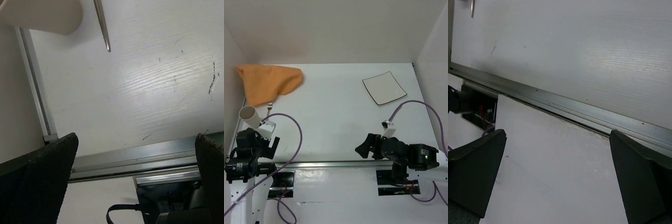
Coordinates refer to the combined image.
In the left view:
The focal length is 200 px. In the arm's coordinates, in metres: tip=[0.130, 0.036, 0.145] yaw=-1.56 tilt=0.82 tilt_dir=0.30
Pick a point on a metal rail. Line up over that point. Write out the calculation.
Metal rail: at (184, 150)
Where the gripper would land: (169, 116)
Error right in the picture ~ 0.021 m
Error up in the picture ~ -0.048 m
Picture right, in the arm's axes = (cos(yaw), sin(yaw)) = (cos(-1.56), sin(-1.56)) = (0.011, -1.000)
Picture up, in the arm's axes = (-sin(yaw), cos(yaw)) = (1.000, 0.011)
Move = error right * picture right + error up * picture up = 0.021 * (0.011, -1.000) + (-0.048) * (1.000, 0.011) = (-0.048, -0.022) m
Goal = tip + move = (0.130, 0.036) + (-0.048, -0.022) = (0.082, 0.014) m
Length of the move = sqrt((-0.048)**2 + (-0.022)**2) = 0.053 m
Lined up to begin with (within 0.02 m)? 0.053 >= 0.02, so no
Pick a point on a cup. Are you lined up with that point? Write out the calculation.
Cup: at (30, 6)
Where the gripper would land: (169, 116)
Error right in the picture ~ -0.133 m
Error up in the picture ~ 0.124 m
Picture right, in the arm's axes = (cos(yaw), sin(yaw)) = (cos(-1.56), sin(-1.56)) = (0.011, -1.000)
Picture up, in the arm's axes = (-sin(yaw), cos(yaw)) = (1.000, 0.011)
Move = error right * picture right + error up * picture up = -0.133 * (0.011, -1.000) + 0.124 * (1.000, 0.011) = (0.123, 0.134) m
Goal = tip + move = (0.130, 0.036) + (0.123, 0.134) = (0.253, 0.170) m
Length of the move = sqrt(0.123**2 + 0.134**2) = 0.182 m
Lined up (within 0.02 m)? 0.182 >= 0.02, so no
